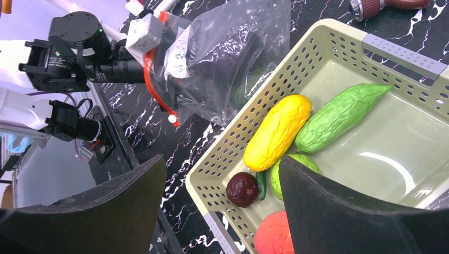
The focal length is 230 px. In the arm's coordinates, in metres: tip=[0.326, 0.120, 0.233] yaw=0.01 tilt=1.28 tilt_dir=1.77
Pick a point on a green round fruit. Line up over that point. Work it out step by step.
Green round fruit: at (273, 178)
Spot straight below the gripper: (303, 186)
Gap right in the picture: about -0.022 m
Gap up in the picture: about 0.006 m
Picture right, in the arm's axes = (cos(yaw), sin(yaw)) = (cos(0.01), sin(0.01)) = (1.000, 0.010)
Picture up, in the arm's axes = (-sin(yaw), cos(yaw)) = (-0.010, 1.000)
Move = gap right * picture right + gap up * picture up = -0.022 * (1.000, 0.010) + 0.006 * (-0.010, 1.000) = (-0.022, 0.006) m
New position = tip + move = (0.326, 0.120) + (-0.022, 0.006) = (0.304, 0.126) m
Distance to move = sqrt((-0.022)^2 + 0.006^2) = 0.023 m
Lined up already (within 0.02 m)? 0.023 >= 0.02, so no
